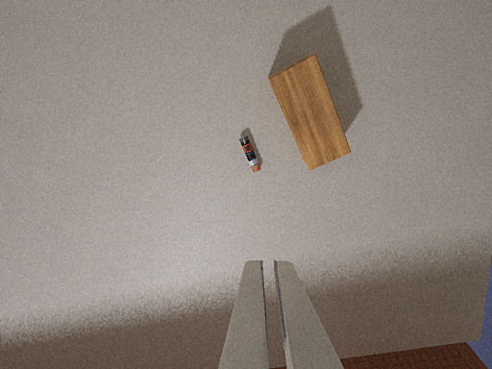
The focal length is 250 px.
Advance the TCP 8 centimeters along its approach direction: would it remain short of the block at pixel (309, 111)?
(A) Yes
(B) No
(A) Yes

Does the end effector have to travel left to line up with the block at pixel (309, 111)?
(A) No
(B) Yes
(A) No

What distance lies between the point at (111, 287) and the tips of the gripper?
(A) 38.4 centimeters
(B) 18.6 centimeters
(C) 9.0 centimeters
(A) 38.4 centimeters

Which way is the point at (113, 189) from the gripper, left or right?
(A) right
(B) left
(B) left

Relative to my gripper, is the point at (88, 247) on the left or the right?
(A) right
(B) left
(B) left

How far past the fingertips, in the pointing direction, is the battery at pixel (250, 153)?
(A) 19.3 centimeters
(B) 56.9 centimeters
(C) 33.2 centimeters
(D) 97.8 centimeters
(A) 19.3 centimeters

